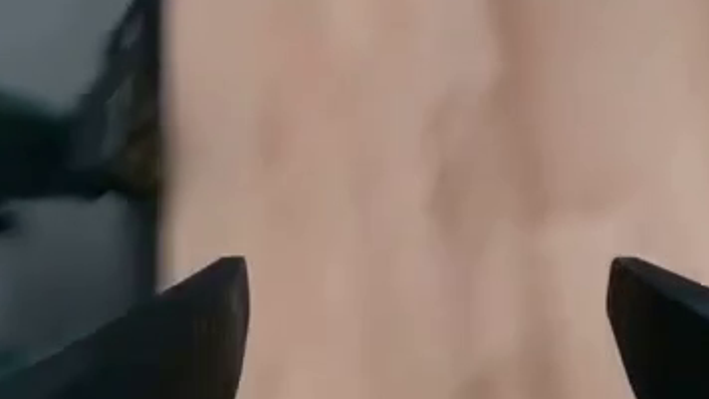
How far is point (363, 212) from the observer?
1.126 ft

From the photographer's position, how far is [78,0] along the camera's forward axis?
0.43 m

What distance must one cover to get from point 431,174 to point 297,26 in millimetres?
120

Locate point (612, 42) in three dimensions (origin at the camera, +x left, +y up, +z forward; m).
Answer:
(-0.139, 0.084, 0.341)

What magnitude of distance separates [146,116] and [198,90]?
34mm

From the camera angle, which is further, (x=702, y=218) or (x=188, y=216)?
(x=188, y=216)

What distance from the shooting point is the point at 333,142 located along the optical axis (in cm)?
35.6

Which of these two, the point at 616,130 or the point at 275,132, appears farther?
the point at 275,132

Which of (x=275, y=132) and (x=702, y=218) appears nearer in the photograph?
(x=702, y=218)

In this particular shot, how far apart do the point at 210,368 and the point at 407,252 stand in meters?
0.25

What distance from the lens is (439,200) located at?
33.7cm

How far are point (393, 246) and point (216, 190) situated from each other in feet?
0.34

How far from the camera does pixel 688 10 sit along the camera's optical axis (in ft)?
1.11

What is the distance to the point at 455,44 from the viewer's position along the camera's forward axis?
357 millimetres

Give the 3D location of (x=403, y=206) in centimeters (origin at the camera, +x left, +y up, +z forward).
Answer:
(-2.6, -0.3, 34.0)

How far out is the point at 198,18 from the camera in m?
0.39

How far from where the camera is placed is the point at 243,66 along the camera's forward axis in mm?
378

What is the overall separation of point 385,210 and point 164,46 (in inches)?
6.70

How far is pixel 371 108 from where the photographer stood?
1.170 feet

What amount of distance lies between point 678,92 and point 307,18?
8.17 inches

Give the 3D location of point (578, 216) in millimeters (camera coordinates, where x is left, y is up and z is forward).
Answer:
(-112, -8, 322)
